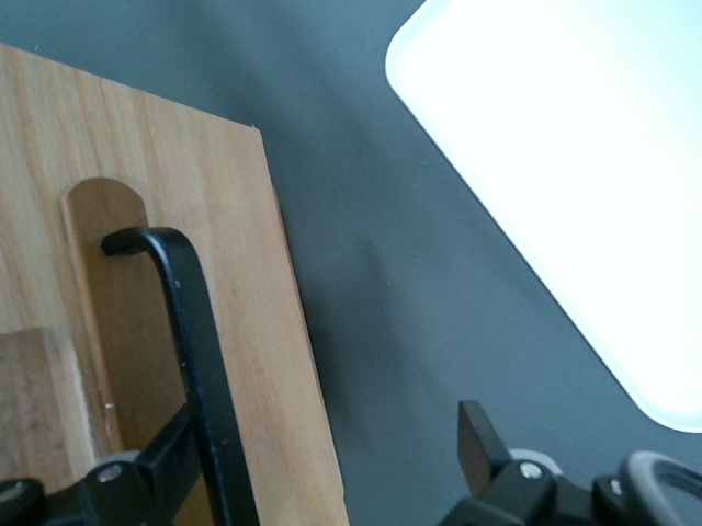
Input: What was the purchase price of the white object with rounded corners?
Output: The price of the white object cannot be determined from the photograph.
Input: How far away does point [8, 172] sit from the point where this was shot? A rough figure will do.
Output: 6 in.
Input: Find the distance between the handle bar at [181, 318] and point [574, 266]. A rough figure will do.
Output: 12 in.
Input: In terms of distance to the camera, which is greater: the handle bar at [181, 318] or point [116, 235]?
Output: Point [116, 235].
Input: So how much further back is point [574, 266] than point [49, 242], then? A rough figure will do.
Output: 7 in.
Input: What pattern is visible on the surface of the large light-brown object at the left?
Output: It displays a streaked wood-grain pattern.
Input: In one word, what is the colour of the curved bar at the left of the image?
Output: Black
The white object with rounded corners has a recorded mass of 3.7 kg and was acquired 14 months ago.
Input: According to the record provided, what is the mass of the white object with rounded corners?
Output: 3.7 kg
